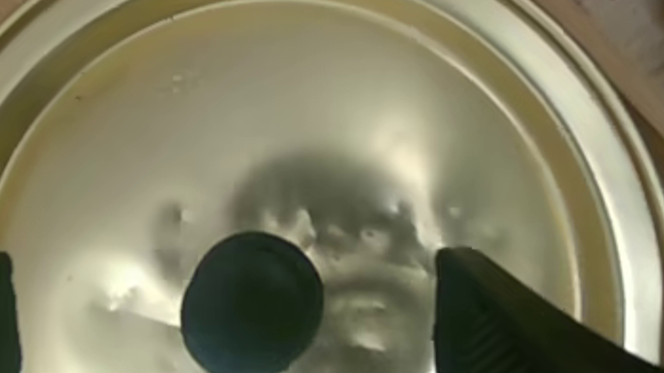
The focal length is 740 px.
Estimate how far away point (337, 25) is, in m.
0.17
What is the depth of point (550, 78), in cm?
16.0
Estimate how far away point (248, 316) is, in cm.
13.1
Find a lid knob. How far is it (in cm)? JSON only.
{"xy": [252, 305], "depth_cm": 13.1}
